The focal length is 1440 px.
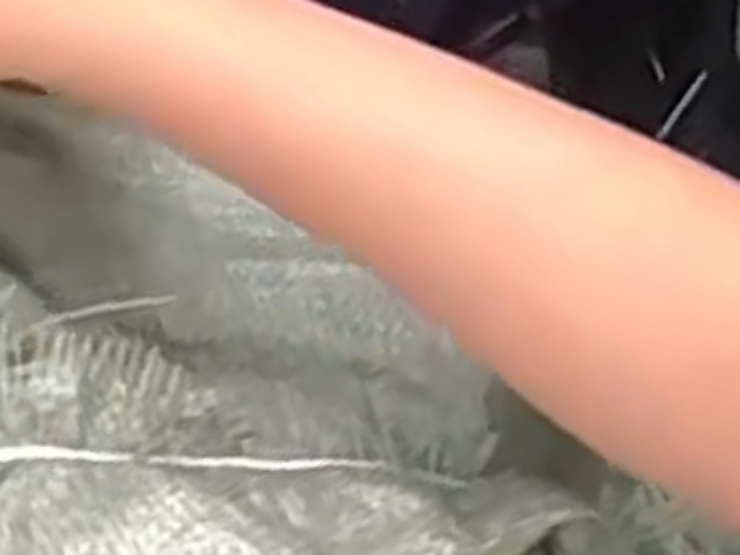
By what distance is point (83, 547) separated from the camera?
392 millimetres

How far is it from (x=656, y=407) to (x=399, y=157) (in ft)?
0.287

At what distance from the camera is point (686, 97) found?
1.562ft

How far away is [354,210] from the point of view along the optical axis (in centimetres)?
36.3

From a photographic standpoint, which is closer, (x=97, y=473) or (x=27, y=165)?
(x=97, y=473)

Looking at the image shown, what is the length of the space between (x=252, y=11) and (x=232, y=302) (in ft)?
0.409

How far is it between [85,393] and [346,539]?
3.34 inches

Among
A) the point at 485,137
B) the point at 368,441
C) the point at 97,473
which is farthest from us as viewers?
the point at 368,441

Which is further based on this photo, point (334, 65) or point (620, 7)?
point (620, 7)

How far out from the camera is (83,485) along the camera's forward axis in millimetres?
405

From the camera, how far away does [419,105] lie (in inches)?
14.09

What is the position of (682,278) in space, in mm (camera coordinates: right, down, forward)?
(74, 1, 338)

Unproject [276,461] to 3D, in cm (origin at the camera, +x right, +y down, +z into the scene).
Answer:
(-2.6, 5.2, 42.6)

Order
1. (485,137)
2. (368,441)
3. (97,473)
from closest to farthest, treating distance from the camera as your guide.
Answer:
(485,137), (97,473), (368,441)

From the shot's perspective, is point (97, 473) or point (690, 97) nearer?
point (97, 473)

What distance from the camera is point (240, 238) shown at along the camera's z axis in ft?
1.554

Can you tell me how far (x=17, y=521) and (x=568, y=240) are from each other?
17.0 centimetres

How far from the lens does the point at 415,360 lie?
466 millimetres

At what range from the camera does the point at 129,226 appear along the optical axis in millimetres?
484

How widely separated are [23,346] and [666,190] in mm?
186

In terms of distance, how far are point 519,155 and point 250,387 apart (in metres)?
0.155

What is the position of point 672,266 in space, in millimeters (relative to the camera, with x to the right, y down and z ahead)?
(72, -2, 339)

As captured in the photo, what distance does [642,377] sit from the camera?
1.139 feet
